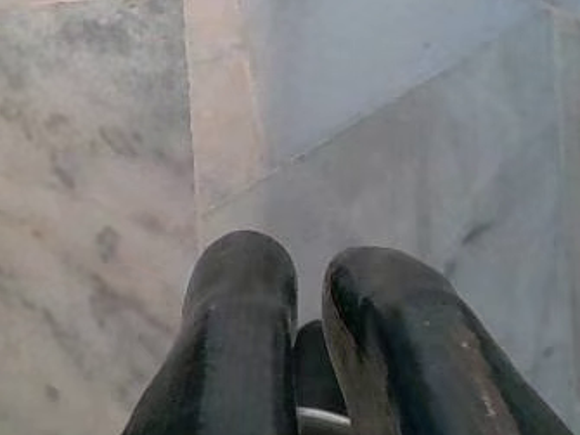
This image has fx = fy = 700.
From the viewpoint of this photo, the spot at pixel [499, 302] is 0.638 metres away.
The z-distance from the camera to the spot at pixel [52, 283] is 0.619 metres.
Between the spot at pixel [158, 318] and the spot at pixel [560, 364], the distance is 0.362 metres.
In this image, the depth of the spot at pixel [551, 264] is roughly 0.640 metres.
